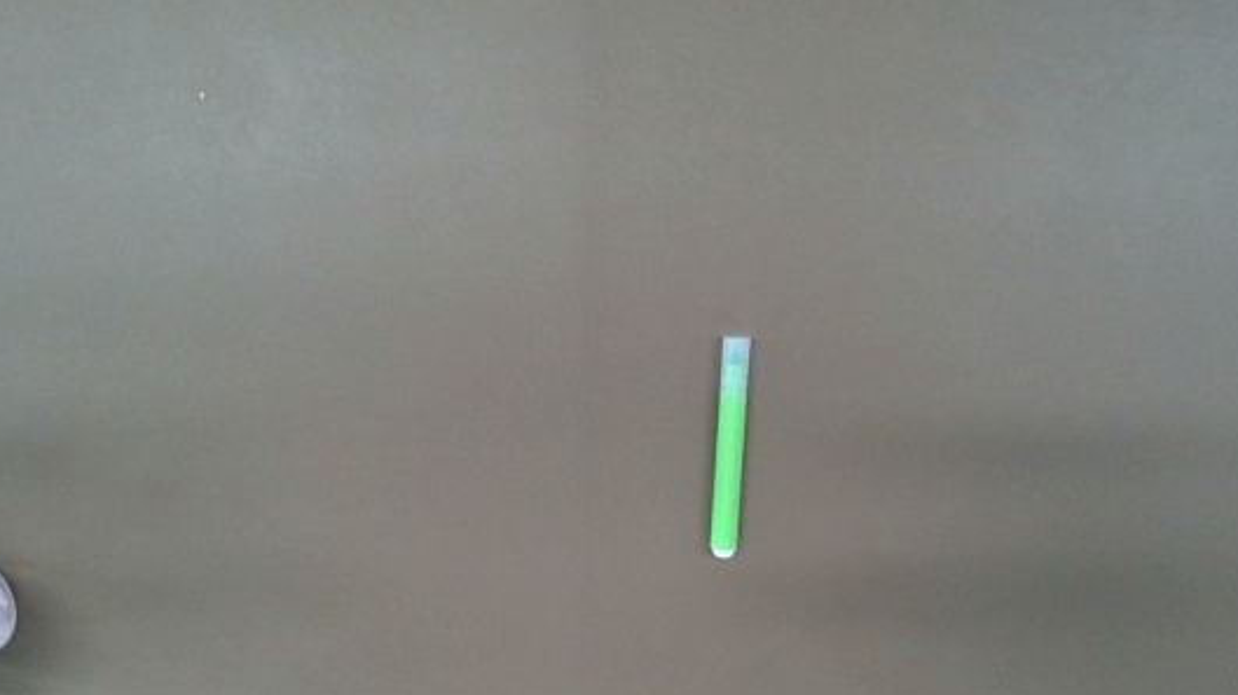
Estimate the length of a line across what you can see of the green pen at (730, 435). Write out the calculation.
Physical size: about 13.2 cm
Opposite edges: (723, 558), (737, 338)
Size in the image = sqrt((737 - 723)^2 + (558 - 338)^2) = 220 px
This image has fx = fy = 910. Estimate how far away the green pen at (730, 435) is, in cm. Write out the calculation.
Depth = focal length * physical size / size in the image = 910 * 13.2 / 220 = 54.6 cm
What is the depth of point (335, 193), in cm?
51.3
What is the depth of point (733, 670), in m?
0.577
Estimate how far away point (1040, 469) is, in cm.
52.9
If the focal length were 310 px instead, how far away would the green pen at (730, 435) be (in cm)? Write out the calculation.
Depth = focal length * physical size / size in the image = 310 * 13.2 / 220 = 18.6 cm
